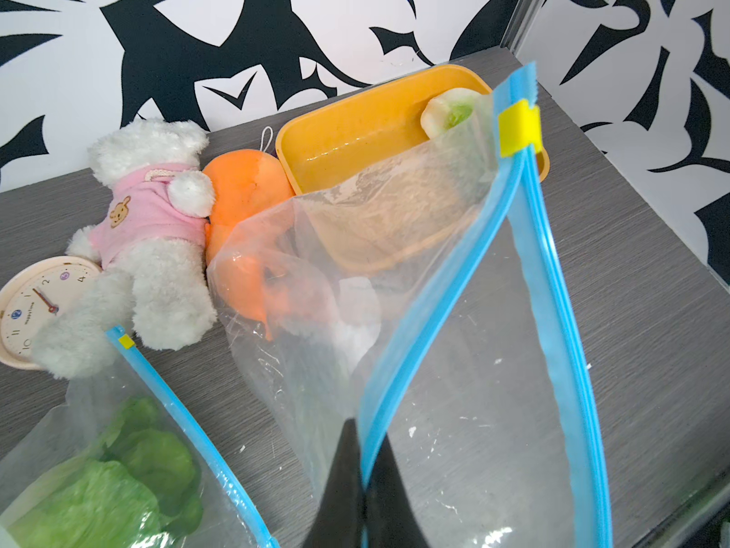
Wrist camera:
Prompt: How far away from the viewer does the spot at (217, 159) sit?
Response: 366 mm

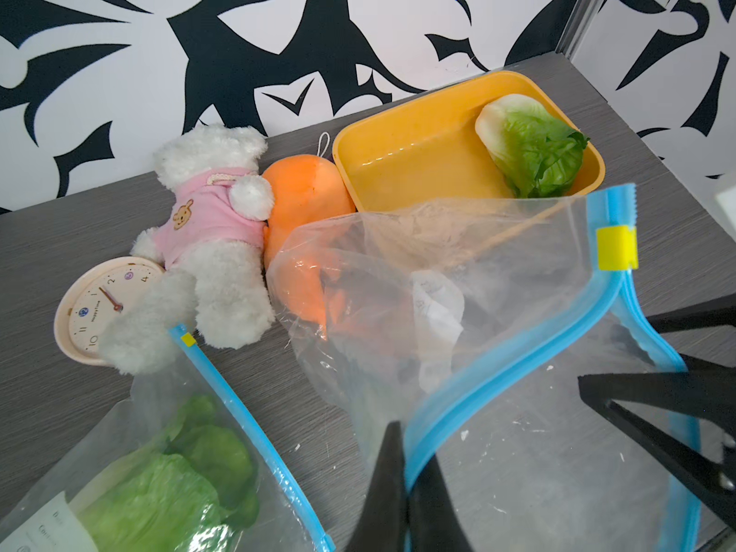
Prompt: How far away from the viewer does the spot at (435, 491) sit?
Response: 67 mm

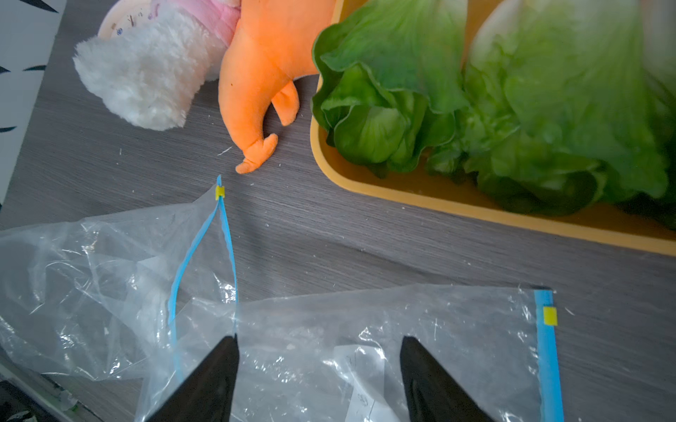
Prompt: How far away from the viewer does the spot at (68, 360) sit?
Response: 349 mm

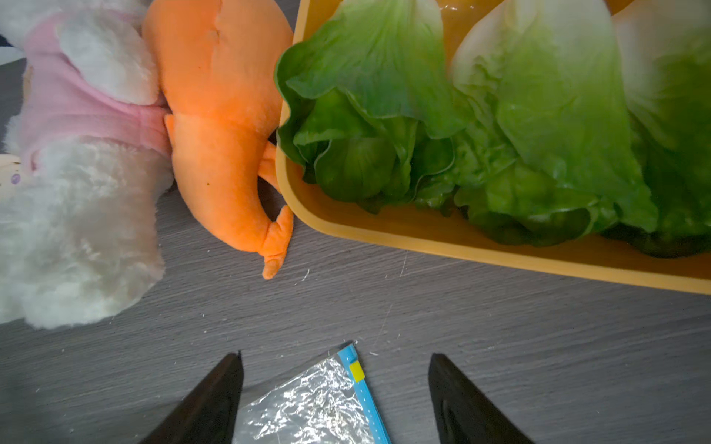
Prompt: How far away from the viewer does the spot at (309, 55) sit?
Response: 139 mm

